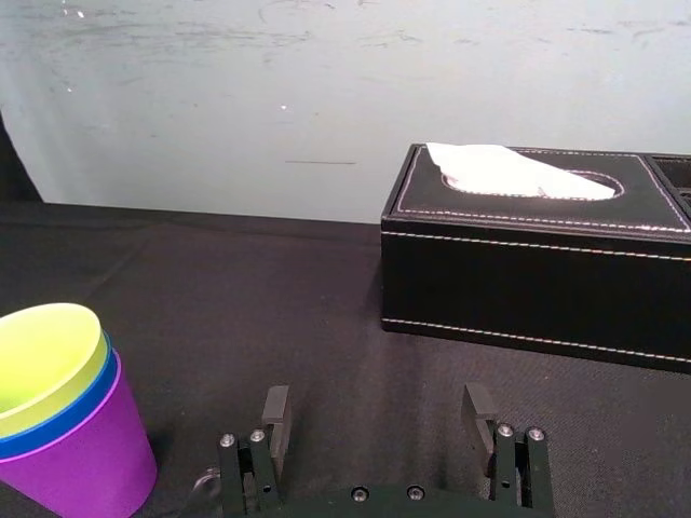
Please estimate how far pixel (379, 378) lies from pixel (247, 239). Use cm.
About 21.8 cm
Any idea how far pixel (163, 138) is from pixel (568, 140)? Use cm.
About 65.1 cm
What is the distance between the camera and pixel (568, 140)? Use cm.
About 57.4 cm
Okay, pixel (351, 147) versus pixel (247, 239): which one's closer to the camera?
Pixel (247, 239)
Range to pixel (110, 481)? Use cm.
About 19.2 cm
